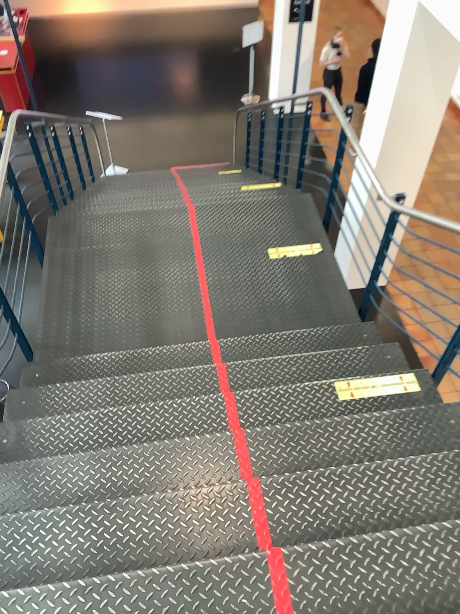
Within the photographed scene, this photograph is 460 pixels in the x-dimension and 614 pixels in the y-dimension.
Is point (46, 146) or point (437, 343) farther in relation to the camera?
point (46, 146)

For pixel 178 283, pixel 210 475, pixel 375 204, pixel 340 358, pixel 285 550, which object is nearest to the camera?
pixel 285 550

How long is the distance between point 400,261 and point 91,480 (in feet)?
6.70

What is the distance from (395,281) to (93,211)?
103 inches

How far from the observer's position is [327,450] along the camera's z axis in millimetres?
2155

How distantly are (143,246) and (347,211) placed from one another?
154cm

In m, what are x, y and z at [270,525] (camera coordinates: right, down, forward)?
(0.14, 0.75, 1.81)

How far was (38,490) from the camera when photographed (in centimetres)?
205

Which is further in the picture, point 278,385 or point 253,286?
point 253,286

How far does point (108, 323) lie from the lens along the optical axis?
351 cm

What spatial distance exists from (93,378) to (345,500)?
1.58 meters

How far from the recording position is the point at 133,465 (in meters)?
2.18

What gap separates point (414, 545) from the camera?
1.64 metres

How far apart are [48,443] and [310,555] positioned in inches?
51.2

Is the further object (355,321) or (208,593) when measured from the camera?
(355,321)

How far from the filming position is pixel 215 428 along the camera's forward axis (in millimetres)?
2361

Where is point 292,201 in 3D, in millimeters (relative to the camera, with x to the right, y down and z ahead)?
(533, -892, 4452)

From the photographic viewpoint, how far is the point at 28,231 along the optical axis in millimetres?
3588

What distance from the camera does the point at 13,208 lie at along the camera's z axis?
3415mm

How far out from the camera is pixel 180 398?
264 centimetres

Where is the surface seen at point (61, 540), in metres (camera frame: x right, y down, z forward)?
(-0.57, 0.79, 1.77)

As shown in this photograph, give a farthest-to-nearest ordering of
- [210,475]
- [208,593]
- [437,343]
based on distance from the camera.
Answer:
1. [437,343]
2. [210,475]
3. [208,593]

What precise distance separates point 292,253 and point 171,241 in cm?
94
